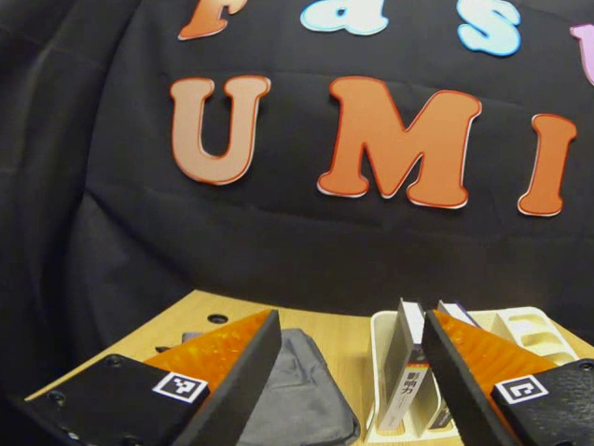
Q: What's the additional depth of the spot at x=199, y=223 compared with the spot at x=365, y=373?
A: 0.287 metres
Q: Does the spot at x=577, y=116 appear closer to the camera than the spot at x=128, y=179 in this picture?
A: Yep
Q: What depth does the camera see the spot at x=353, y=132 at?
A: 0.677 metres
